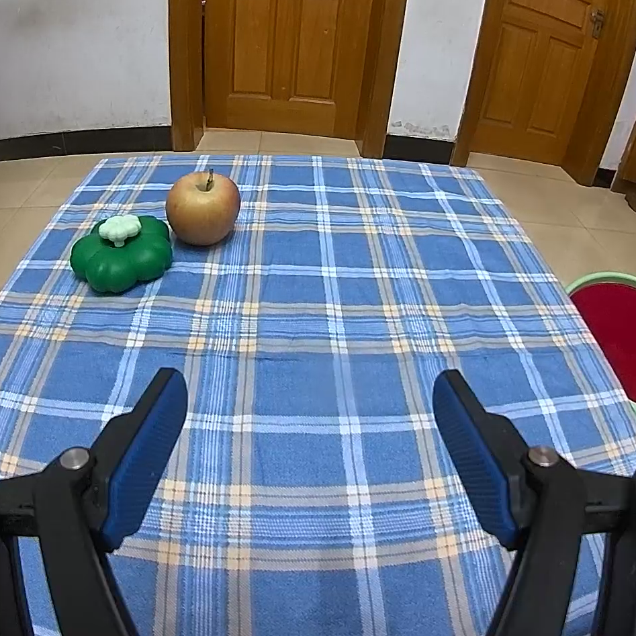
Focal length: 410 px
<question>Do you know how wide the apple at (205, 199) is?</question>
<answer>65 mm</answer>
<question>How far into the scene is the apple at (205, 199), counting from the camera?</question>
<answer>349 mm</answer>
